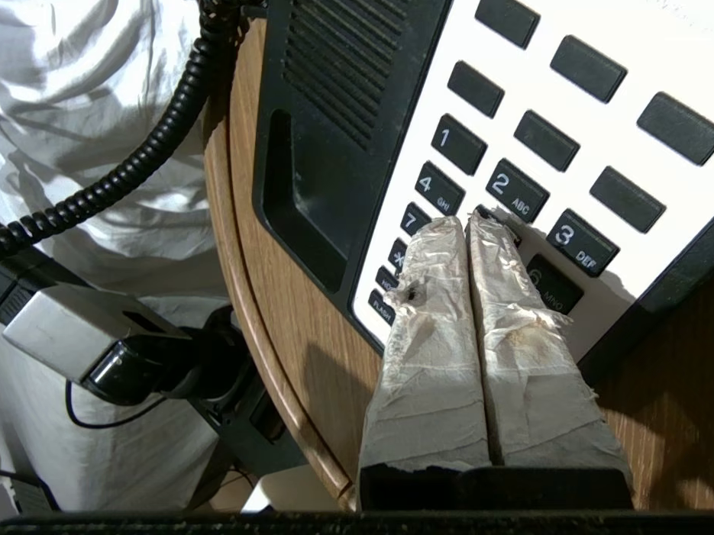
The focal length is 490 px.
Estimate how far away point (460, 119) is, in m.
0.12
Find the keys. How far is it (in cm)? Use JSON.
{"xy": [518, 191], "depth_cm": 11.7}
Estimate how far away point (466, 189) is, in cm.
12.9
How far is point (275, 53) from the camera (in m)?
0.17
